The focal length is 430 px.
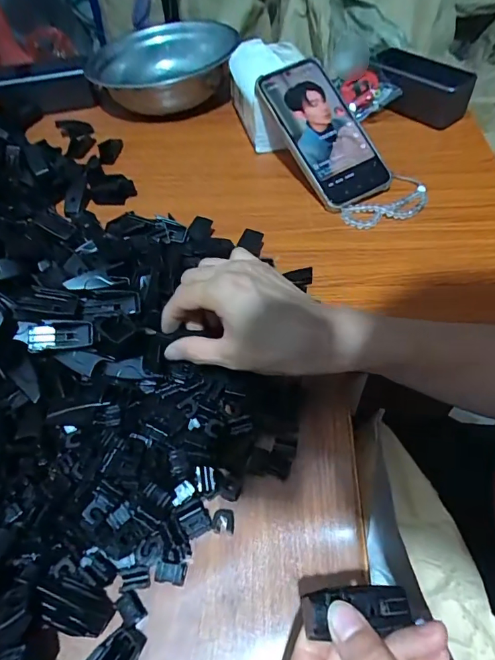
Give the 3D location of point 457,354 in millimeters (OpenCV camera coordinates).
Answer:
(140, 16, 285)

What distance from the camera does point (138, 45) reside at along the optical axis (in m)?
0.628

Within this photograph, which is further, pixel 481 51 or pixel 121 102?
pixel 481 51

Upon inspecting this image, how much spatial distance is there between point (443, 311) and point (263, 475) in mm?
206

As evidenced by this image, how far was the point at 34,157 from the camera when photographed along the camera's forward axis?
47.8cm

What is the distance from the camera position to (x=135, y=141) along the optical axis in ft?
1.779

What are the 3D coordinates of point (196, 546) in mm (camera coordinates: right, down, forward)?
(-32, 134, 265)

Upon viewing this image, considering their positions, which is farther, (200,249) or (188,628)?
(200,249)

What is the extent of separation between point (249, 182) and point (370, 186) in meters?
0.132

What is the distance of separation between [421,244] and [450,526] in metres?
0.248

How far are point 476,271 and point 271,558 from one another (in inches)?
11.79

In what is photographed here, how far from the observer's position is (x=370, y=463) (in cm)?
35.5

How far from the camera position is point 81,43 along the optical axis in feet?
6.468

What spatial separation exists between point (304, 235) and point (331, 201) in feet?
0.153

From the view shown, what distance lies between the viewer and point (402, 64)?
0.526 metres

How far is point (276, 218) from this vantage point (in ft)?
1.453

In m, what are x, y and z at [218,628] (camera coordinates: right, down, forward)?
(-0.016, 0.167, 0.240)

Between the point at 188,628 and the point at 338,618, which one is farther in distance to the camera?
the point at 188,628

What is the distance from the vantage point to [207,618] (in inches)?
9.54

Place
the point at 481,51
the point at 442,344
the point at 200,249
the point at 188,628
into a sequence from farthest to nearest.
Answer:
the point at 481,51 > the point at 200,249 > the point at 442,344 > the point at 188,628

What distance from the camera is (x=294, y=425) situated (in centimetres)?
30.5

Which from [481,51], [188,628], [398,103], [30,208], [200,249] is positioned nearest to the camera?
[188,628]

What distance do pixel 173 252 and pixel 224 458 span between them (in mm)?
189
